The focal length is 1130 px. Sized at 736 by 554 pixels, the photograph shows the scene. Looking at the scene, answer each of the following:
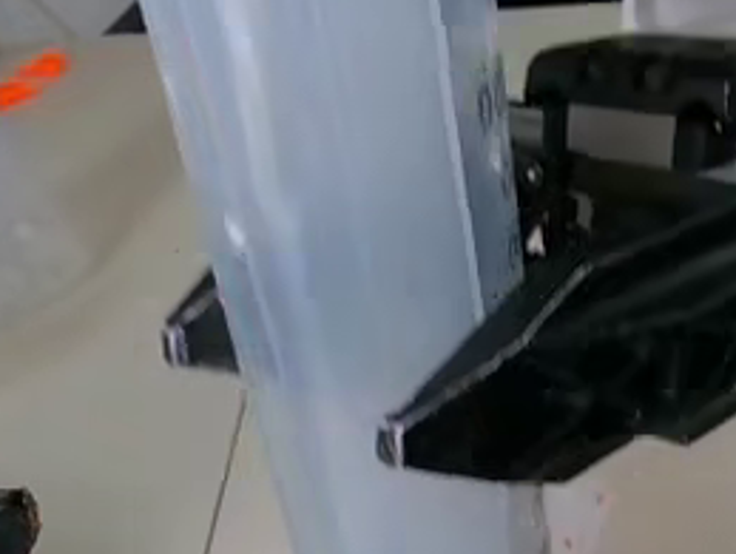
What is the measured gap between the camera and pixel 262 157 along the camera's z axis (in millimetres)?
132

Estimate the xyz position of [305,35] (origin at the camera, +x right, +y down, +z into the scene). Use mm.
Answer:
(-7, -26, 125)

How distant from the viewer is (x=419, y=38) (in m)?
0.127

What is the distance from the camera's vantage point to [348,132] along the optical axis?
129 millimetres

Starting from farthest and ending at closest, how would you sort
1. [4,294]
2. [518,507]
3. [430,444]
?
[4,294], [518,507], [430,444]

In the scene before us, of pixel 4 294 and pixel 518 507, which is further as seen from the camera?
pixel 4 294

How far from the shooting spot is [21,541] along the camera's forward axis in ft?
0.302

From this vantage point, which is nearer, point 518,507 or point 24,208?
point 518,507

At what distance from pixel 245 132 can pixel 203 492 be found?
0.344 meters

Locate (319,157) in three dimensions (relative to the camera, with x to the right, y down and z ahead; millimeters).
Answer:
(-6, -13, 131)

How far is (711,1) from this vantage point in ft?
0.628

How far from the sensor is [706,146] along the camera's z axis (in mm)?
170

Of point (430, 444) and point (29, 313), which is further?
point (29, 313)

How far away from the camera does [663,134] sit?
174 millimetres

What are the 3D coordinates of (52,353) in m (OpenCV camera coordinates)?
(-0.156, 0.038, 0.545)

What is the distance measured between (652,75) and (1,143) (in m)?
0.460

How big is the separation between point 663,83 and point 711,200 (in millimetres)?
24

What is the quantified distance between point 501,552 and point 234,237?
0.061 metres

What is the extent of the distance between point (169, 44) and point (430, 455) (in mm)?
57

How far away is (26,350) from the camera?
549 millimetres

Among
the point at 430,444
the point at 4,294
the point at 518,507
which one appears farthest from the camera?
the point at 4,294

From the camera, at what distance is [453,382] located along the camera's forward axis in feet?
0.437
